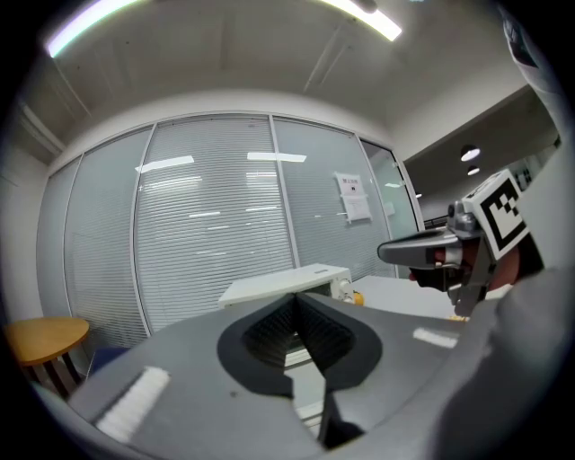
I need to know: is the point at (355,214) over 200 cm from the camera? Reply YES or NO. NO.
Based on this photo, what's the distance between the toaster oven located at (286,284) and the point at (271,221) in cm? 55.1
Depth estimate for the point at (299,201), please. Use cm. 98.0
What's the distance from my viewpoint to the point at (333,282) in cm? 39.8
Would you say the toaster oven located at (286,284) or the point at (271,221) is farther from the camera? point at (271,221)
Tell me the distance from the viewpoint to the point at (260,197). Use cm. 90.0
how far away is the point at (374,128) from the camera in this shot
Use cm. 161.3
